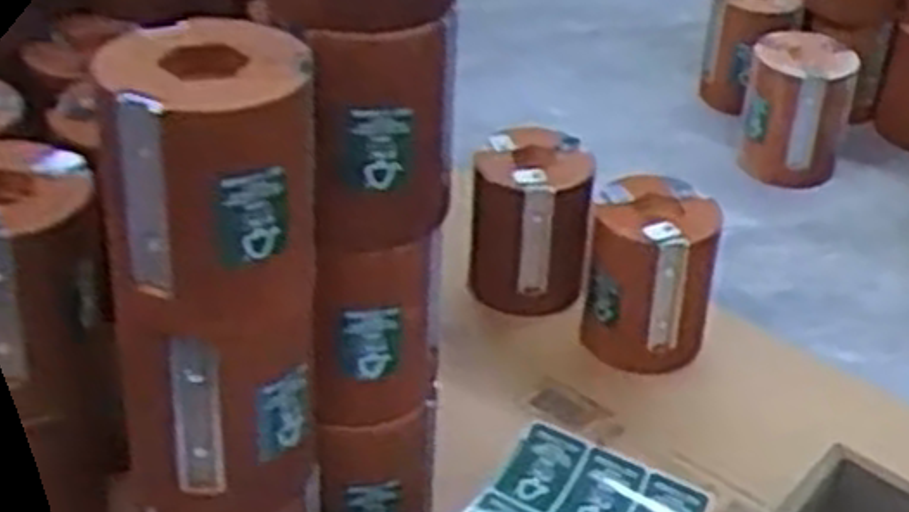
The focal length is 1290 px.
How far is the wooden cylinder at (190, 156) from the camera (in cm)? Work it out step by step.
Endpoints: (198, 17), (198, 329)
True size ≈ 12.2 cm
Size in pixels = 329 - 17 = 312 px
Depth = focal length · true size / size in pixels = 1290 · 12.2 / 312 = 50.4 cm
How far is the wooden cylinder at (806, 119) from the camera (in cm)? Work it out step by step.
Endpoints: (811, 32), (780, 187)
True size ≈ 12.5 cm
Size in pixels = √((811 - 780)² + (187 - 32)²) = 158 px
Depth = focal length · true size / size in pixels = 1290 · 12.5 / 158 = 102.1 cm
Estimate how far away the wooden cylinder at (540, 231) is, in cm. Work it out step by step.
Endpoints: (535, 125), (528, 315)
True size ≈ 12.9 cm
Size in pixels = √((535 - 528)² + (315 - 125)²) = 190 px
Depth = focal length · true size / size in pixels = 1290 · 12.9 / 190 = 87.6 cm
